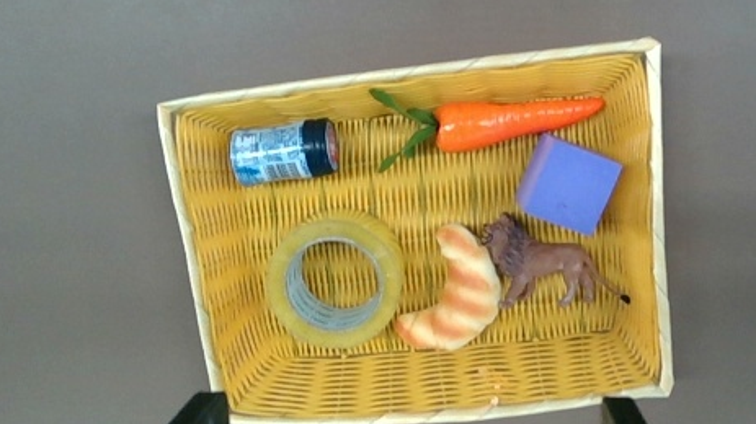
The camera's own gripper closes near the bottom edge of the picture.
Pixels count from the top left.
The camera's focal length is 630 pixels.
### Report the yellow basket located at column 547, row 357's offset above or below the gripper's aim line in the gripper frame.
down: 141 millimeters

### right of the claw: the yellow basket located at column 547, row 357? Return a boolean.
true

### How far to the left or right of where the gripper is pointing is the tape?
left: 112 millimeters

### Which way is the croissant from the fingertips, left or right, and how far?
right: 19 millimeters

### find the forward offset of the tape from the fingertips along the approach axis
~358 millimeters

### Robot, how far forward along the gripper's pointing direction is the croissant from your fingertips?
~367 millimeters

